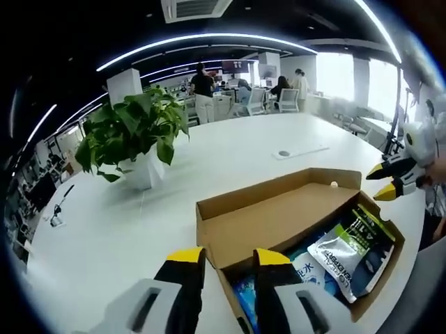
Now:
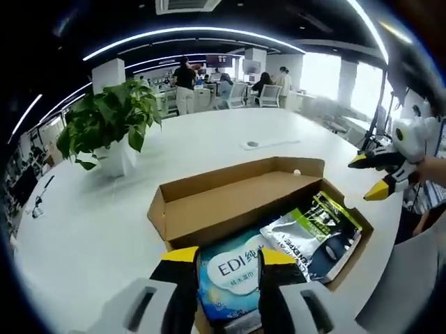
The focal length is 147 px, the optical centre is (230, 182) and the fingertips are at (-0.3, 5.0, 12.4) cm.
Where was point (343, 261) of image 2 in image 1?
[379, 273]
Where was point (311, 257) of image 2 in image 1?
[353, 272]
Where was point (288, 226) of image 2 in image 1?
[332, 243]
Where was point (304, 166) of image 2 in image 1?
[341, 178]
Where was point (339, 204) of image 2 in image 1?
[375, 216]
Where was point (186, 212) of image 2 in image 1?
[229, 231]
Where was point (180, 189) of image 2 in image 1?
[219, 206]
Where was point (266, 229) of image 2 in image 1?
[313, 247]
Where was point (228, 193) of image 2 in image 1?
[270, 208]
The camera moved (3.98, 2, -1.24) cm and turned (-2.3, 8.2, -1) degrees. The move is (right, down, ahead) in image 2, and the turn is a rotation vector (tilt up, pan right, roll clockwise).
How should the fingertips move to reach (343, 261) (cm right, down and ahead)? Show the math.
Match in image 1: (379, 273)
Lens distortion: too large to triangulate
Estimated depth: about 14.4 cm
Right of the camera: about 16.6 cm
Down from the camera: about 11.7 cm
From the fingertips = (right, down, depth) - fingertips = (16.6, 11.7, 14.4) - (-0.3, 5.0, 12.4) = (16.9, 6.7, 2.0) cm
If I closed now, would that point be between the fingertips? no
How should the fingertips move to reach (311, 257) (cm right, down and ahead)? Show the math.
Match in image 1: (353, 272)
Lens distortion: too large to triangulate
Estimated depth: about 16.0 cm
Right of the camera: about 11.2 cm
Down from the camera: about 10.3 cm
From the fingertips = (right, down, depth) - fingertips = (11.2, 10.3, 16.0) - (-0.3, 5.0, 12.4) = (11.5, 5.3, 3.6) cm
If I closed now, would that point be between the fingertips? no
